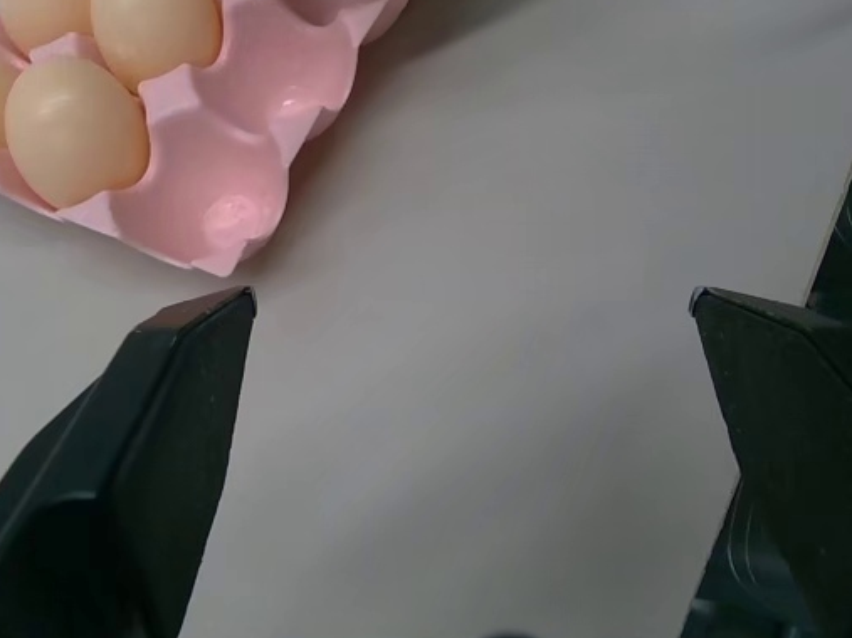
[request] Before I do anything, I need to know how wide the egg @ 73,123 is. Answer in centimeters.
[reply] about 3.6 cm
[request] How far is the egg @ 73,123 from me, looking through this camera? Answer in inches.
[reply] about 7.0 in
